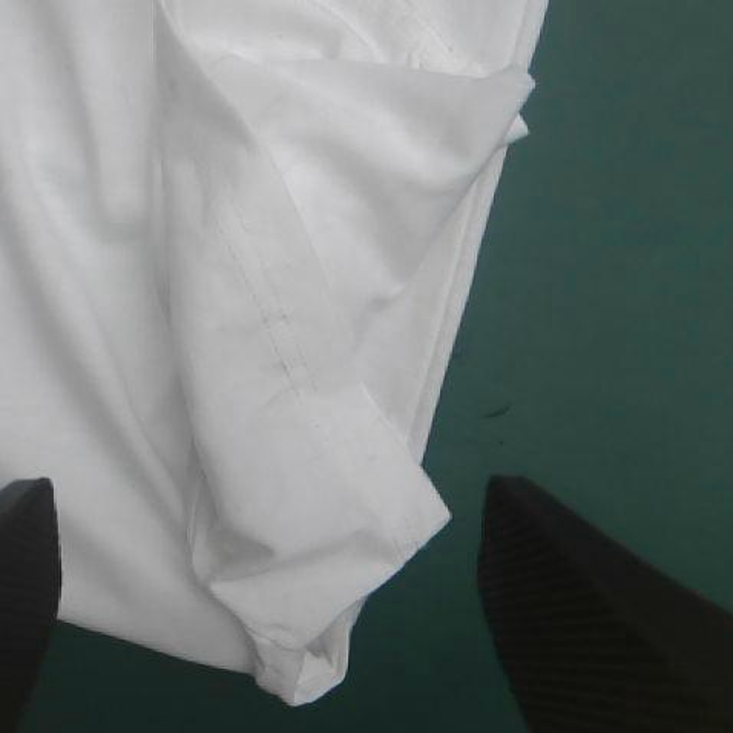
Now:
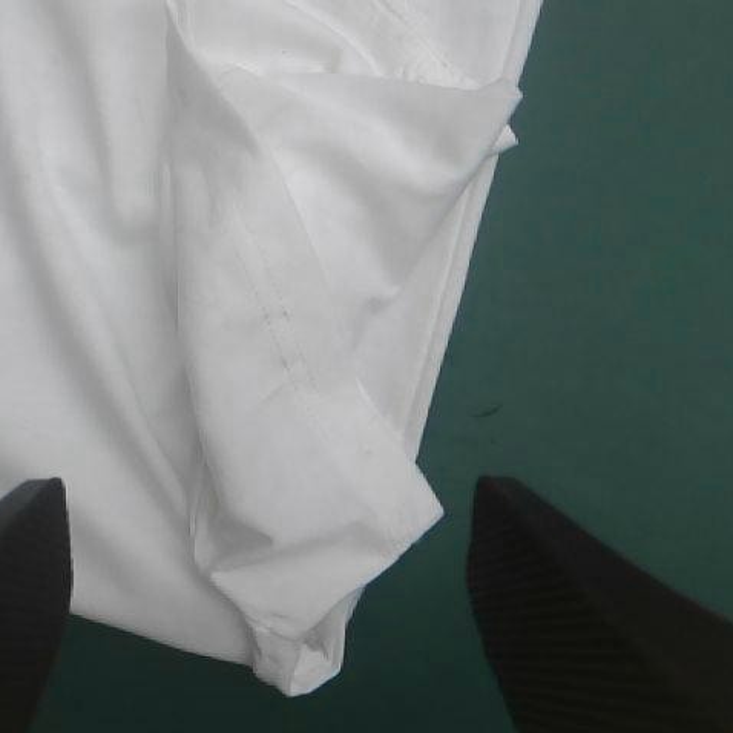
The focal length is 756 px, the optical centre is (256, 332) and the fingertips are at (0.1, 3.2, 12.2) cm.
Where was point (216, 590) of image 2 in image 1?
[216, 602]
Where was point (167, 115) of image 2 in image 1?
[157, 107]
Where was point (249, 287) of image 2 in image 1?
[246, 289]
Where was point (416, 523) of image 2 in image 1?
[423, 528]
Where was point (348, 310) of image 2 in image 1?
[351, 310]
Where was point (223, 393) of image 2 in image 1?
[220, 401]
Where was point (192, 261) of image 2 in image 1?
[185, 262]
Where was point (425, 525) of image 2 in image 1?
[432, 530]
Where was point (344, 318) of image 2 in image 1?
[346, 318]
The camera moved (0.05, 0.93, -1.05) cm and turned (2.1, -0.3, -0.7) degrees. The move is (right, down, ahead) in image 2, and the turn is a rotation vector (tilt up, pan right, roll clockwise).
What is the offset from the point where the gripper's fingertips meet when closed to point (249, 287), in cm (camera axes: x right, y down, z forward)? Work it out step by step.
In image 1: (246, 289)
Lens distortion: small
Without the rotation = (246, 289) rotated by (-2.1, 0.3, 0.7) degrees = (250, 317)
Parallax in y = 317 - 287 = 30 px
Pixels from centre = 317 - 332 = -15 px
Depth = (focal length × move down - pixels from centre × move ahead) / parallax = (756 × 0.93 - (-15) × (-1.05)) / 30 = (703.08 - 15.75) / 30 = 687.33 / 30 = 22.9 cm
Right of the camera = (x - centre x) × depth / focal length = (249 - 256) × 22.9 / 756 = -0.2 cm
Down from the camera = (y - centre y) × depth / focal length = (287 - 332) × 22.9 / 756 = -1.4 cm
Offset = (right, down, depth) - fingertips = (-0.2, -1.4, 22.9) - (0.1, 3.2, 12.2) = (-0.3, -4.6, 10.7) cm
Between the fingers? no
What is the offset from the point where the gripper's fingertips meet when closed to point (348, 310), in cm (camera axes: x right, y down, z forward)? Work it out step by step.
In image 1: (351, 310)
Lens distortion: small
Without the rotation = (351, 310) rotated by (-2.1, 0.3, 0.7) degrees = (355, 339)
Parallax in y = 339 - 310 = 29 px
Pixels from centre = 339 - 332 = 7 px
Depth = (focal length × move down - pixels from centre × move ahead) / parallax = (756 × 0.93 - 7 × (-1.05)) / 29 = (703.08 - (-7.35)) / 29 = 710.43 / 29 = 24.5 cm
Right of the camera = (x - centre x) × depth / focal length = (348 - 256) × 24.5 / 756 = 3.0 cm
Down from the camera = (y - centre y) × depth / focal length = (310 - 332) × 24.5 / 756 = -0.7 cm
Offset = (right, down, depth) - fingertips = (3.0, -0.7, 24.5) - (0.1, 3.2, 12.2) = (2.9, -3.9, 12.3) cm
Between the fingers? no
